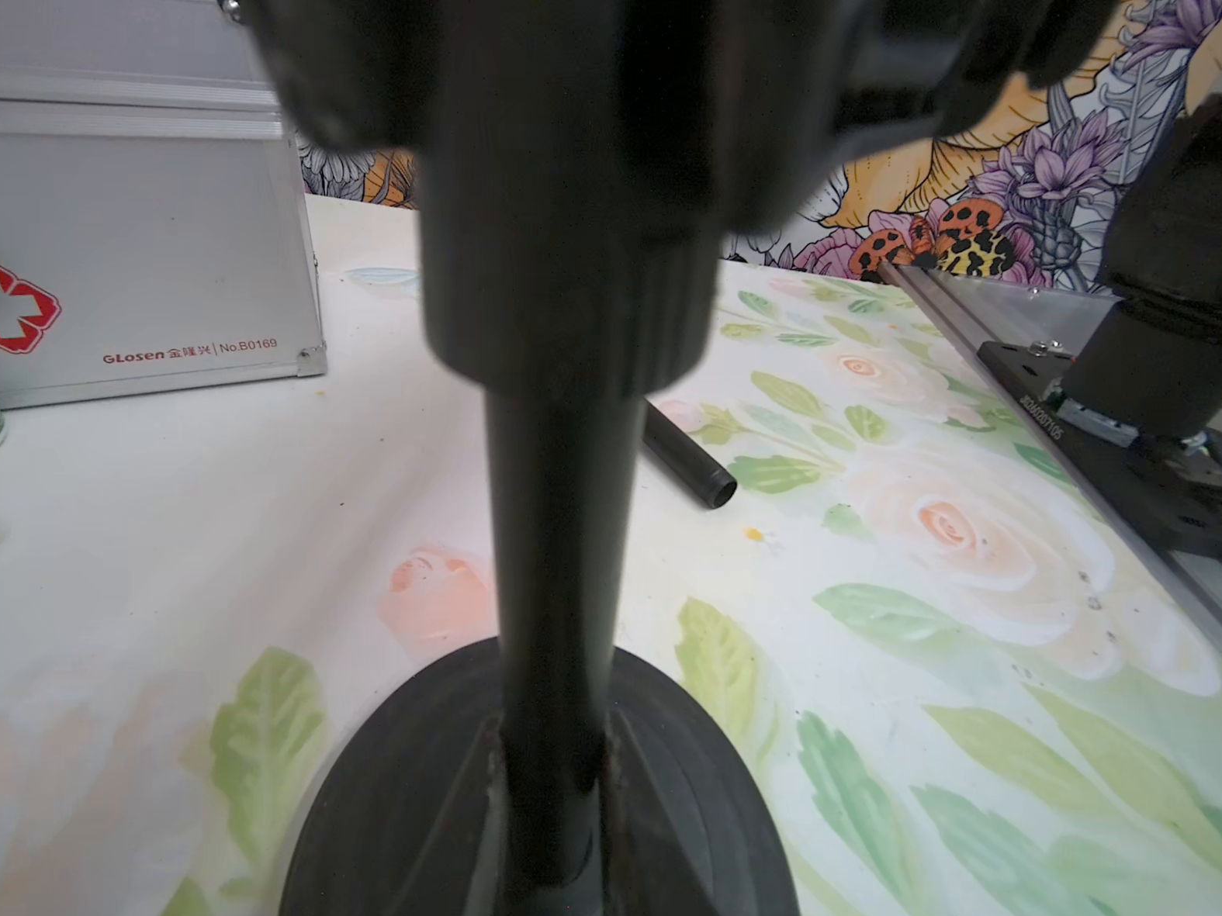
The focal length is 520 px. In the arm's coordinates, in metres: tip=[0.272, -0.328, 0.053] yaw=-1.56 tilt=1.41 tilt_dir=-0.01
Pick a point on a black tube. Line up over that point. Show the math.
Black tube: at (670, 444)
Where the gripper would land: (560, 745)
Error right in the image ~ 0.060 m
Error up in the image ~ 0.158 m
Image right, in the arm's axes = (cos(yaw), sin(yaw)) = (cos(-1.56), sin(-1.56)) = (0.011, -1.000)
Image up, in the arm's axes = (-sin(yaw), cos(yaw)) = (1.000, 0.011)
Move = error right * image right + error up * image up = 0.060 * (0.011, -1.000) + 0.158 * (1.000, 0.011) = (0.159, -0.058) m
Goal = tip + move = (0.272, -0.328) + (0.159, -0.058) = (0.431, -0.386) m
Distance to move = sqrt(0.159**2 + (-0.058)**2) = 0.169 m
Lined up to begin with (within 0.02 m)? 0.169 >= 0.02, so no
